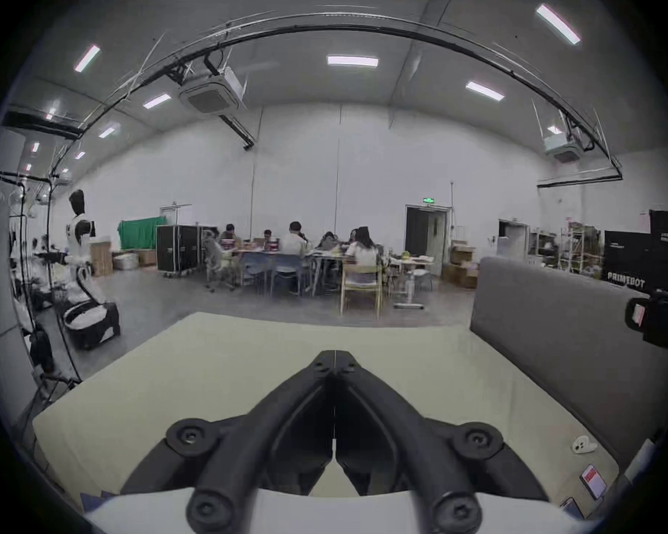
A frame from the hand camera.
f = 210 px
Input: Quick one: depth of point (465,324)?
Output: 2.45 m
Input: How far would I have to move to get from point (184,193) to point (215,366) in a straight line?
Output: 7.54 m
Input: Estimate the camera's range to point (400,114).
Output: 5.27 m
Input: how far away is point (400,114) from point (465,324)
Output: 6.36 m
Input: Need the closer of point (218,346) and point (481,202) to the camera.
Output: point (218,346)
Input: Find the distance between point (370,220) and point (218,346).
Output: 5.43 m
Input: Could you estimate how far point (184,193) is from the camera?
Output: 5.79 m
